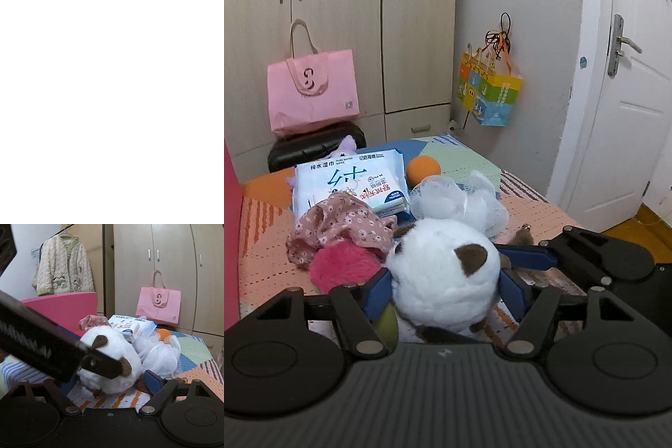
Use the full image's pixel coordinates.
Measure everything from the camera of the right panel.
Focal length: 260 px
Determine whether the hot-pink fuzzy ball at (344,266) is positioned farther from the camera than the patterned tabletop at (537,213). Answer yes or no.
No
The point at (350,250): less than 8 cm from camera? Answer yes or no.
No
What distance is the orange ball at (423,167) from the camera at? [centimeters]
28.2 cm
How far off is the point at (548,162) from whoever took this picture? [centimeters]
76.6 cm
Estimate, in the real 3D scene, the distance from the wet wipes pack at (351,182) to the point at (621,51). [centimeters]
87.3 cm
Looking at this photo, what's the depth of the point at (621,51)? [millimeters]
531 mm
